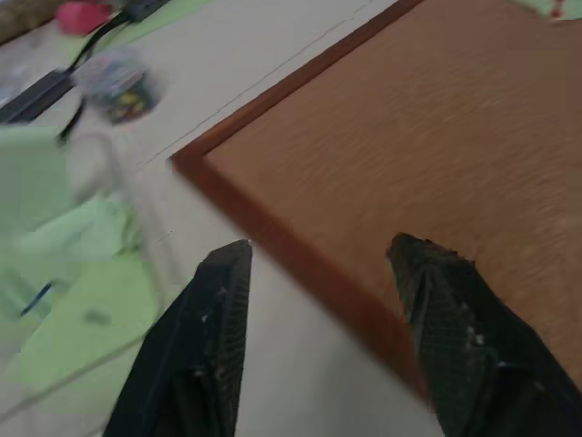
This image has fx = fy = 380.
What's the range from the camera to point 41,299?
20.6 cm
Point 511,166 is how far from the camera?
20.7 cm
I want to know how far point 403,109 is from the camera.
25.0 cm
